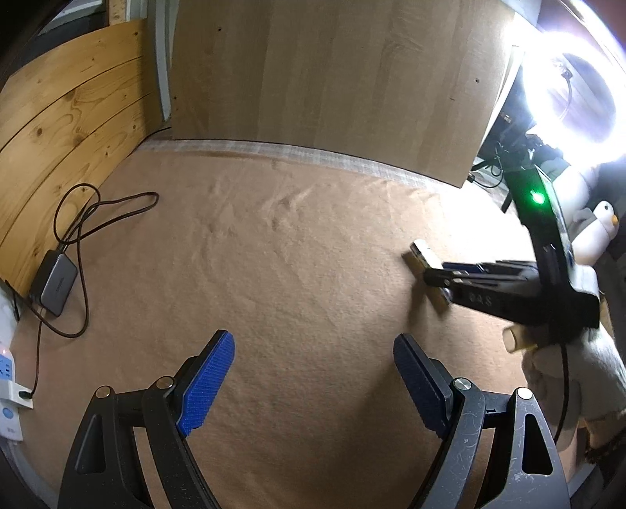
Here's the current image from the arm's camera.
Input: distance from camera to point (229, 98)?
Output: Approximately 12.1in
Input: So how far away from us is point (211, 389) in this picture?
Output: Approximately 3.3in
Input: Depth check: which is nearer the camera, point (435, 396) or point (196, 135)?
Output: Point (435, 396)
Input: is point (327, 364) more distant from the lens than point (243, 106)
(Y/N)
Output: N
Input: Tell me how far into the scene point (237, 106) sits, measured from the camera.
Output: Approximately 12.5in
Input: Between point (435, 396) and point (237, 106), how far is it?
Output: Approximately 17.0in
